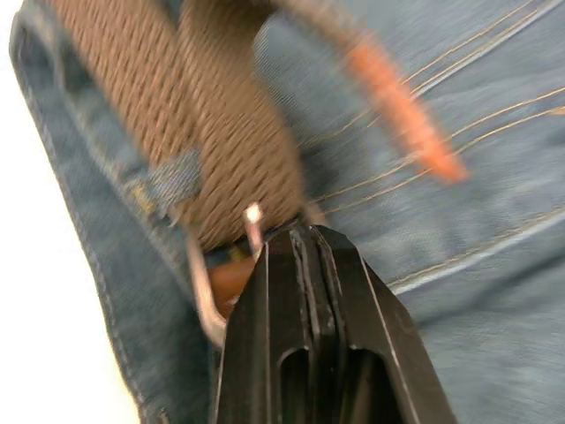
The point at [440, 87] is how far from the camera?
Approximately 142mm
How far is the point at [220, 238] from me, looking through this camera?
Approximately 102mm
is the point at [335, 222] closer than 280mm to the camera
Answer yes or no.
Yes
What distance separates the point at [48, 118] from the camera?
Approximately 160mm
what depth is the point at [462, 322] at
Approximately 102mm
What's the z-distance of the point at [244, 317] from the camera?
Approximately 62mm
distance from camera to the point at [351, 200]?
Approximately 124mm
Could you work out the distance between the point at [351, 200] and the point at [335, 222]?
Approximately 10mm
